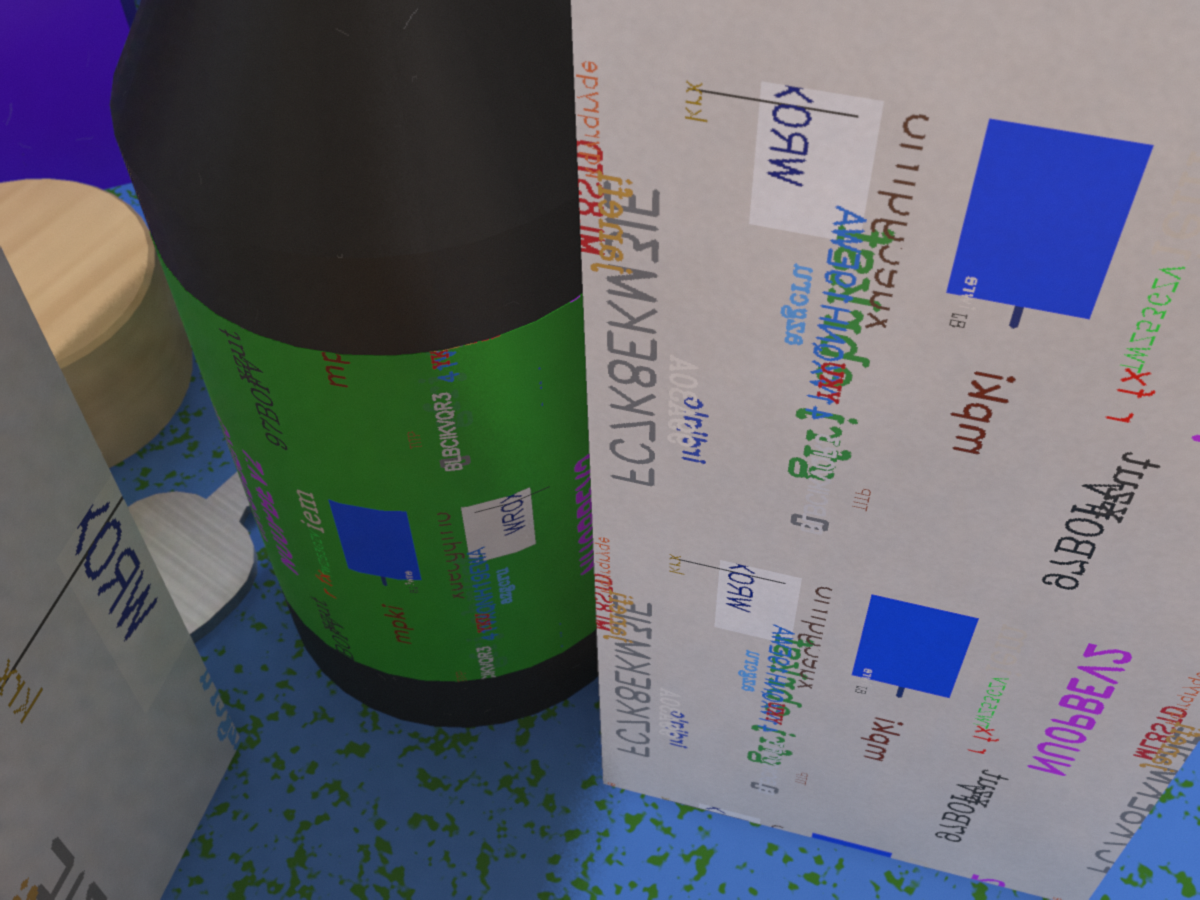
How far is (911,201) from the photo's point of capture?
0.111 metres

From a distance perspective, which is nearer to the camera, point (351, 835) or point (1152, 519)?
point (1152, 519)

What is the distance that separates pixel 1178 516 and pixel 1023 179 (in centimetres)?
4.2

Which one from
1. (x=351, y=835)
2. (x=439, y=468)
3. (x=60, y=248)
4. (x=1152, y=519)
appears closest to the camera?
(x=1152, y=519)

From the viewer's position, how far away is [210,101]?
0.138 m

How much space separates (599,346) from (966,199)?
0.039 m

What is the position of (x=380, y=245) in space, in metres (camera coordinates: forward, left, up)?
(0.139, 0.021, 0.020)

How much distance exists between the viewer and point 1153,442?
12.4 centimetres

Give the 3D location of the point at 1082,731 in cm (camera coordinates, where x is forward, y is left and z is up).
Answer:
(16.4, -5.5, -3.2)

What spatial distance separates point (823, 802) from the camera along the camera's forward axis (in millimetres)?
197

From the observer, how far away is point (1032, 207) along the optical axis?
108 millimetres

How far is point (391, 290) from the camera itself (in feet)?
0.469

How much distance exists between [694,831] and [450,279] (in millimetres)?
101

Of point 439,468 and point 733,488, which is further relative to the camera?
point 439,468

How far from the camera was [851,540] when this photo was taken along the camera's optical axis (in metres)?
0.147

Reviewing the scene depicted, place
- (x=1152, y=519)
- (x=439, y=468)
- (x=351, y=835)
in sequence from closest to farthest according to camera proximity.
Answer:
(x=1152, y=519) < (x=439, y=468) < (x=351, y=835)

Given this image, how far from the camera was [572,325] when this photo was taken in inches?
6.21

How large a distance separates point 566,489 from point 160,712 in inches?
2.45

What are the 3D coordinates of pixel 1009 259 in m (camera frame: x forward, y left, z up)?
(0.112, -0.032, 0.015)

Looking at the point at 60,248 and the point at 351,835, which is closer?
the point at 351,835

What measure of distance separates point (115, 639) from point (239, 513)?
69 mm

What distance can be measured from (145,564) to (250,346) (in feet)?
0.122

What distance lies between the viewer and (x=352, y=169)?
5.36 inches
